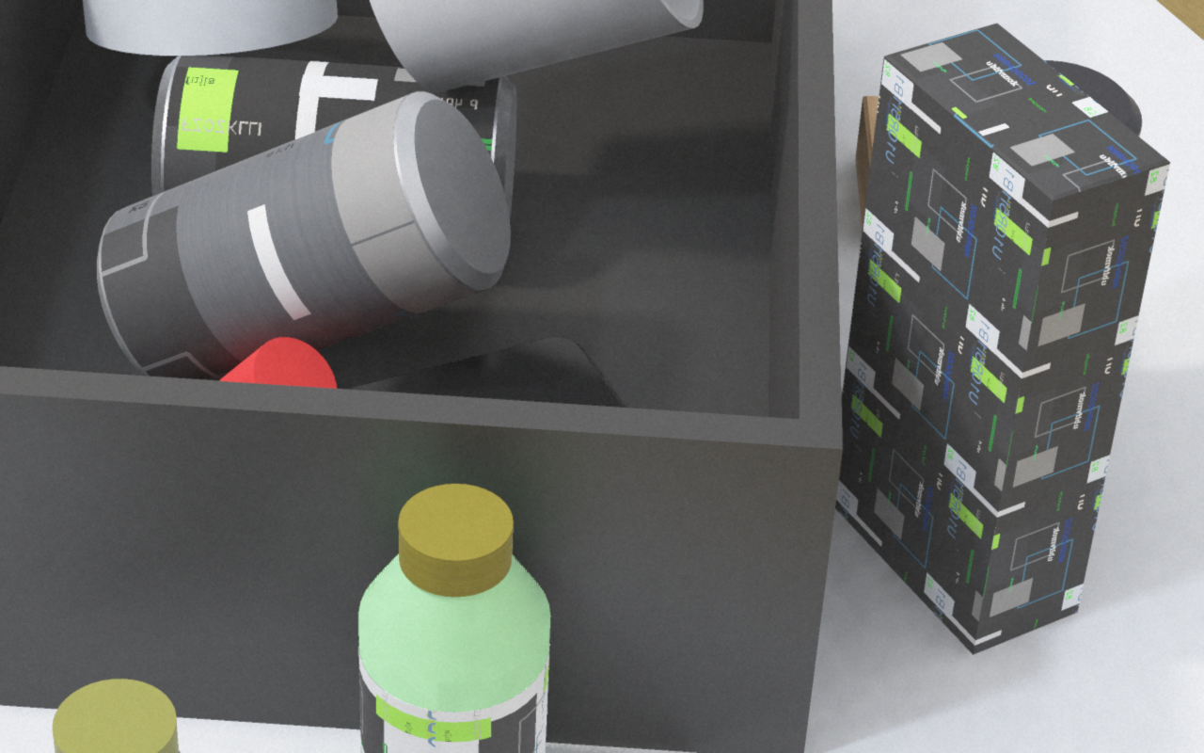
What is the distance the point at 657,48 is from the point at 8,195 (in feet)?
0.872

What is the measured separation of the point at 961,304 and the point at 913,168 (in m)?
0.041

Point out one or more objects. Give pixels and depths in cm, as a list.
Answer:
- box [991, 329]: 79.3 cm
- bottle [453, 634]: 73.0 cm

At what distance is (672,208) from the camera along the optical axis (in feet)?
3.375

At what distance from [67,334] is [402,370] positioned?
116 millimetres

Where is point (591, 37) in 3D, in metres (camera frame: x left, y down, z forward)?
(0.004, -0.112, 0.918)

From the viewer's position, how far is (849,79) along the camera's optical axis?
110.7cm

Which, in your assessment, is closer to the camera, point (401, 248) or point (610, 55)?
point (401, 248)

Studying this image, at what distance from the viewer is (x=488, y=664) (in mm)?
733

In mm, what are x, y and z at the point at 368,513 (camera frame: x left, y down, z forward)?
(64, 38, 768)

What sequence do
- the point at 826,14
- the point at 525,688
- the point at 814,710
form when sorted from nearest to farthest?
1. the point at 525,688
2. the point at 814,710
3. the point at 826,14

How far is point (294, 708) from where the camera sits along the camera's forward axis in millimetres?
818

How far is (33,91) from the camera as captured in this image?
104.2 centimetres

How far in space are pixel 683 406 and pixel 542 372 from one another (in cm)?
4.9

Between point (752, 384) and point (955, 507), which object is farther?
point (752, 384)

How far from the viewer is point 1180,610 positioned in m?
0.877

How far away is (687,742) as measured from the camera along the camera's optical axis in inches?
32.20

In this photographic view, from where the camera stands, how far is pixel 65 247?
995mm
